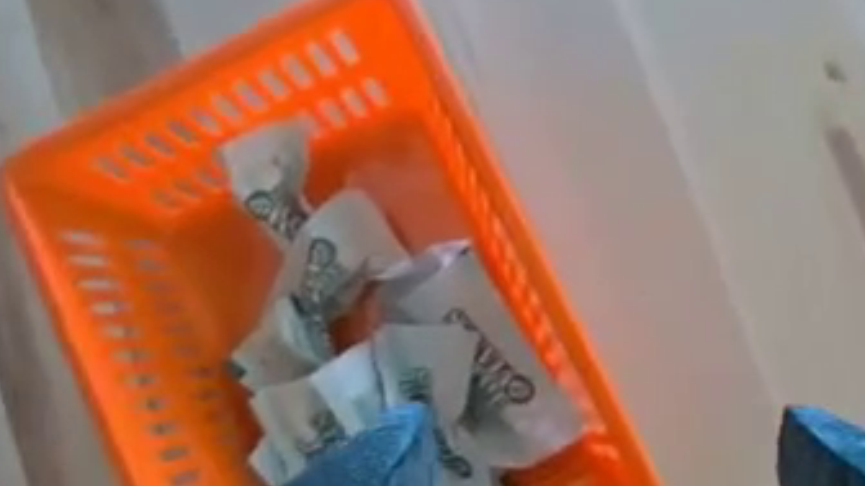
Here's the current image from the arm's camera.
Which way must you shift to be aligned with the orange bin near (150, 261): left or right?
Left
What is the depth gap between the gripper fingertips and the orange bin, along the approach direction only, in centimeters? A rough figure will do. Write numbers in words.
Fourteen centimetres
